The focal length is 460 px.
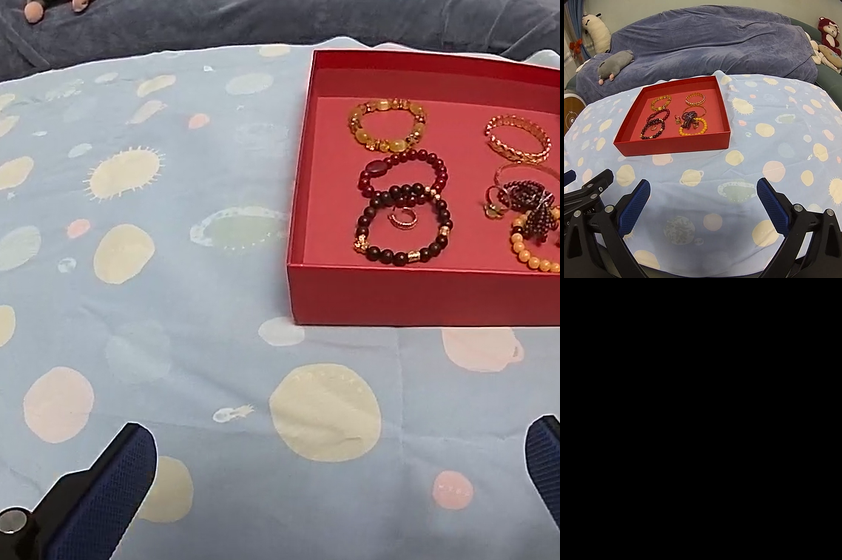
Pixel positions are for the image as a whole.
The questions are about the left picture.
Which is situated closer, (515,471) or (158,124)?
(515,471)

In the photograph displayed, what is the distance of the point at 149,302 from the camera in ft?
0.862

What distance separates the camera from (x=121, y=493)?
0.299ft

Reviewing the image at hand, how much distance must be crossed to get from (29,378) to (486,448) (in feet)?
0.833

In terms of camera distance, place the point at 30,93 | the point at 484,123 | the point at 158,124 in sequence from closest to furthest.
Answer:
the point at 484,123
the point at 158,124
the point at 30,93

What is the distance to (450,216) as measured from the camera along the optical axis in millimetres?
283

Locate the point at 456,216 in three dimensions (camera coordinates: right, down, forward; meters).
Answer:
(0.115, -0.042, 0.282)

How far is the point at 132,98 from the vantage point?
0.419m

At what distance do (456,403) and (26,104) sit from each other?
54.0 centimetres

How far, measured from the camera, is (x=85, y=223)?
31.2 centimetres

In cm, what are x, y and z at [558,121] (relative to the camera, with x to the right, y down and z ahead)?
(25.1, -14.9, 34.3)

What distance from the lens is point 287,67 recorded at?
0.427 meters

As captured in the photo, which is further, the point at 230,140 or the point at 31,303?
the point at 230,140

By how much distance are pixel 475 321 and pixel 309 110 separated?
0.179m

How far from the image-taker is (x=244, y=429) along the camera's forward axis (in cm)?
21.1

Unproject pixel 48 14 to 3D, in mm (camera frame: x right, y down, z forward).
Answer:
(-568, -620, 844)

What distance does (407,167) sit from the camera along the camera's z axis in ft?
1.038

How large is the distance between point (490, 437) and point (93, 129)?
40.7 cm

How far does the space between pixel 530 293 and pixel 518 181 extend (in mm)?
136

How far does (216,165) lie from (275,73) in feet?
0.499

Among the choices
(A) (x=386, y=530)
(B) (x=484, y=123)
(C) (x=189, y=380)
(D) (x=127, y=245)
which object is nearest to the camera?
(A) (x=386, y=530)

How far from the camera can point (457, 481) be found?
18.4cm
